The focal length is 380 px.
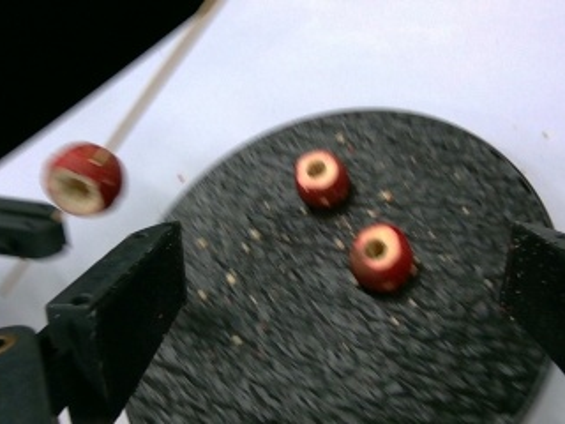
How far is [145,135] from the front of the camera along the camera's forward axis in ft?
1.210

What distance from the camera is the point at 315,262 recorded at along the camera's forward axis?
19.6 cm

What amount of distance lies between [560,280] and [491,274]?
0.273 feet

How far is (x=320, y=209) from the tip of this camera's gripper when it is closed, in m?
0.104

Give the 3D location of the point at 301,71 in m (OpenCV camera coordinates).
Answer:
(0.017, -0.122, 0.334)

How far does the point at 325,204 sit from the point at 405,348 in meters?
0.087

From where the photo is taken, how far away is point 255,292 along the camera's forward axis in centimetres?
19.9

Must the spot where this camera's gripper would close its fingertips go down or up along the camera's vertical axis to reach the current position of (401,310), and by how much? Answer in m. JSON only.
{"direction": "down", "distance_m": 0.034}

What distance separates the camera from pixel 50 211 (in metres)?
0.199

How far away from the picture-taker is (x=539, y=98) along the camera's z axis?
0.701 ft

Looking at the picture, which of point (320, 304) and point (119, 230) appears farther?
point (119, 230)

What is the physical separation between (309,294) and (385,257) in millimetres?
44

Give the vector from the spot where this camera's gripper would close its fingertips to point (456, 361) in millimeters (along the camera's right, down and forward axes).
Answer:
(48, 47, 26)

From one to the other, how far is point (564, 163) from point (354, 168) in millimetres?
107

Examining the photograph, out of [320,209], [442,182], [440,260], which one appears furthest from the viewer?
[320,209]

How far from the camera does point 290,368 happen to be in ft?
0.544

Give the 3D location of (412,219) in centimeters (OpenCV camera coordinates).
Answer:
(6.4, 0.4, 18.6)

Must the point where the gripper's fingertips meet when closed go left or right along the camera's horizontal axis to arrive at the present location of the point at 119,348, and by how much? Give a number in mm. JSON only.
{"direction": "left", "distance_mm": 45}

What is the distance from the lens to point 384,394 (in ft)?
0.466

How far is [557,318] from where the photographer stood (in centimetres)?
7.5

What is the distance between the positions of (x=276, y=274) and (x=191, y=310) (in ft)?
0.158

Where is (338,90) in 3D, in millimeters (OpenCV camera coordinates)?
(43, -94, 294)

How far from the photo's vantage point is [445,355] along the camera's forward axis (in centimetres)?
14.1

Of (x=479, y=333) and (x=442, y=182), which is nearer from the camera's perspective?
(x=479, y=333)

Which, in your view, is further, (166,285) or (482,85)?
(482,85)

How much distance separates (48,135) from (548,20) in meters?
0.492

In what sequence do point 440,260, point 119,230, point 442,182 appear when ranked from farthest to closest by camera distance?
point 119,230 → point 442,182 → point 440,260
